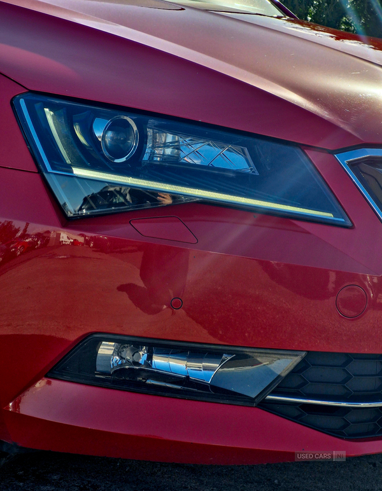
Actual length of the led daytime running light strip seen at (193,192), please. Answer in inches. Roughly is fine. About 18 inches
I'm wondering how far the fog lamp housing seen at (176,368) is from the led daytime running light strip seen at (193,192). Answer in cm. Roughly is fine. About 32 centimetres
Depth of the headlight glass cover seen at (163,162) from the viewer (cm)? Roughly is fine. About 133 centimetres
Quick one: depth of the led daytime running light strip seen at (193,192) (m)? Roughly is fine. About 1.30 metres
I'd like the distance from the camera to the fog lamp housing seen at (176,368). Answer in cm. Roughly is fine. About 135 centimetres
